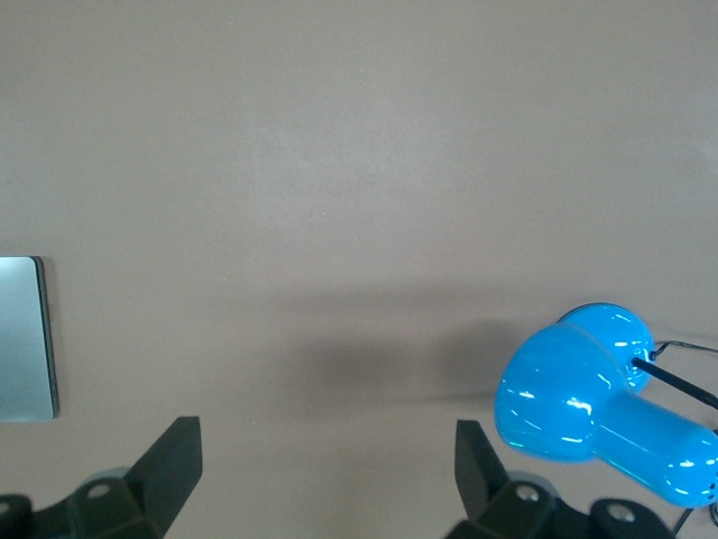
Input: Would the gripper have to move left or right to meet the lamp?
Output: right
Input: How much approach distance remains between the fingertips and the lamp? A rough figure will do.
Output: ~138 mm
